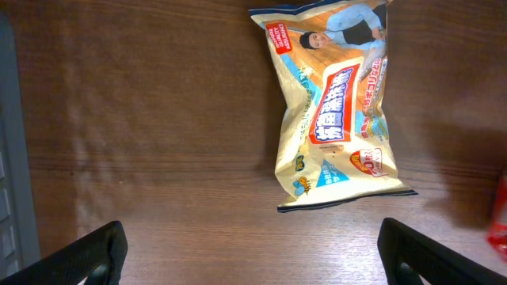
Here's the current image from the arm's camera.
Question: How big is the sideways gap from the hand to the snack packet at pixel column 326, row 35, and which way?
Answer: That's 0.064m right.

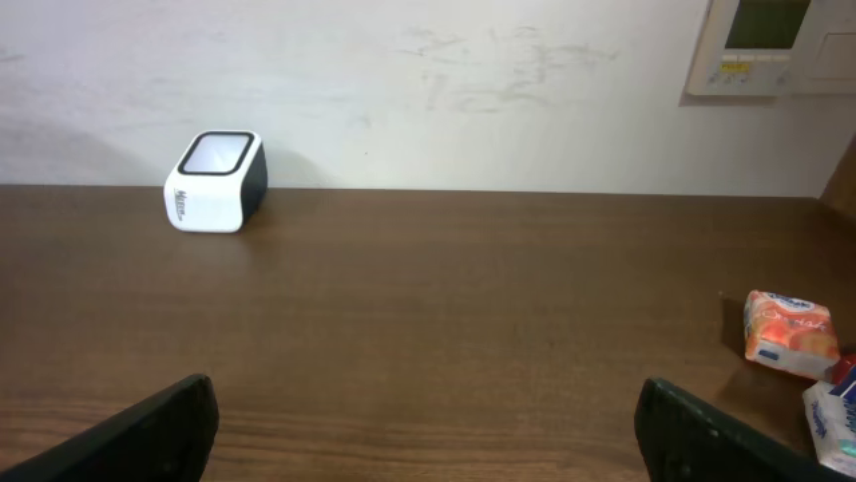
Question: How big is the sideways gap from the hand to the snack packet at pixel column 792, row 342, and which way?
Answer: That's 0.270m right.

